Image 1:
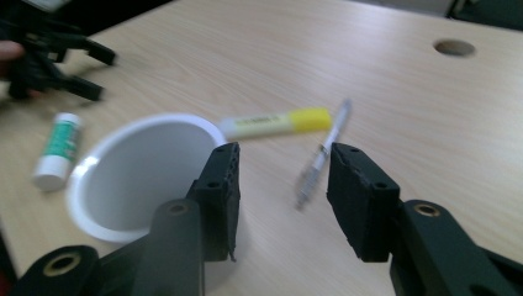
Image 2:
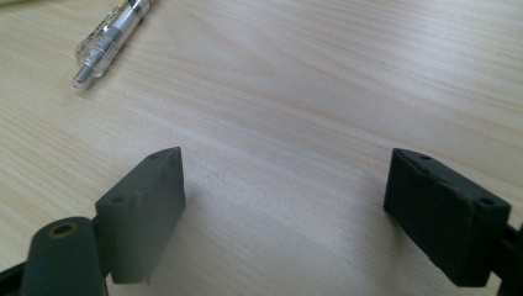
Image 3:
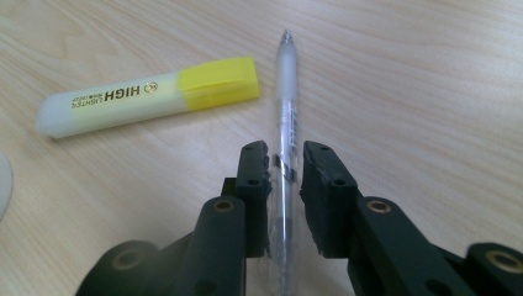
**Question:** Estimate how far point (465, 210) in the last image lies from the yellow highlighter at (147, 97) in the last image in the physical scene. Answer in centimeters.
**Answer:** 15.7 cm

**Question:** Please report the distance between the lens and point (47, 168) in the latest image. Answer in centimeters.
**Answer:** 14.2 cm

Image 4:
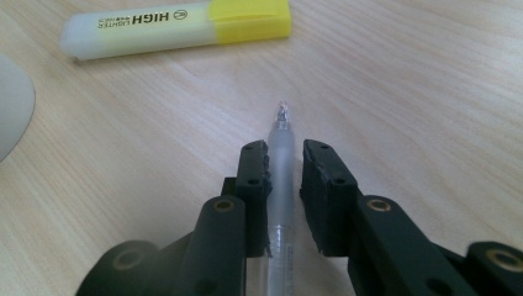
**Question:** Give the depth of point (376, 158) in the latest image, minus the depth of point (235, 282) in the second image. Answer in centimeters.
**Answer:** 2.7 cm

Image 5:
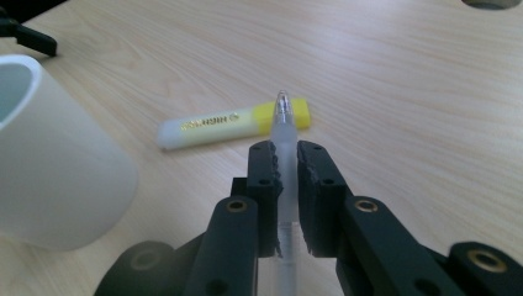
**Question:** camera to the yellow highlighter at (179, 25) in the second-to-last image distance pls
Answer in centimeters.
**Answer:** 13.5 cm

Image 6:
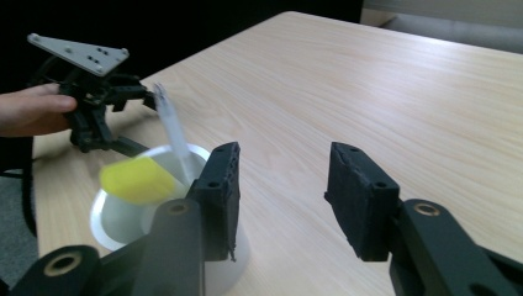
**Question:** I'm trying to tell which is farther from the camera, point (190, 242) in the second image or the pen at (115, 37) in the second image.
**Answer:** the pen at (115, 37) in the second image

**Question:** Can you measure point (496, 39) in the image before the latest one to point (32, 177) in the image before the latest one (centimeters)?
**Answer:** 34.7 cm

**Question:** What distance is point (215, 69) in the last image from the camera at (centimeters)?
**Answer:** 50.5 cm

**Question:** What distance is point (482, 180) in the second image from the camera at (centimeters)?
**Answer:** 10.7 cm

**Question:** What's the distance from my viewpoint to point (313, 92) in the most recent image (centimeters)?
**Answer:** 38.8 cm

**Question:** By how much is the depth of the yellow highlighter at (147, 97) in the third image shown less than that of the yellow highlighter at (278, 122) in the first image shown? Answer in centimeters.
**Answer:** 13.7 cm

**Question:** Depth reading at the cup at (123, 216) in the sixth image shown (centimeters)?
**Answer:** 19.2 cm

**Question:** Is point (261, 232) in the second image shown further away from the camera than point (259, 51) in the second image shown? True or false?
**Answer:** false

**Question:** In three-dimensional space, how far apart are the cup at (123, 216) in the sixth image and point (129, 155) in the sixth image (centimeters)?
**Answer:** 15.7 cm

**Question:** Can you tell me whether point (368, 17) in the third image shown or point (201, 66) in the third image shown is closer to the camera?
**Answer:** point (201, 66) in the third image shown

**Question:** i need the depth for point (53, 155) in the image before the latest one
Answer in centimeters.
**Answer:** 13.6 cm

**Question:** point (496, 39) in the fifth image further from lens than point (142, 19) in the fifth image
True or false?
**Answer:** false

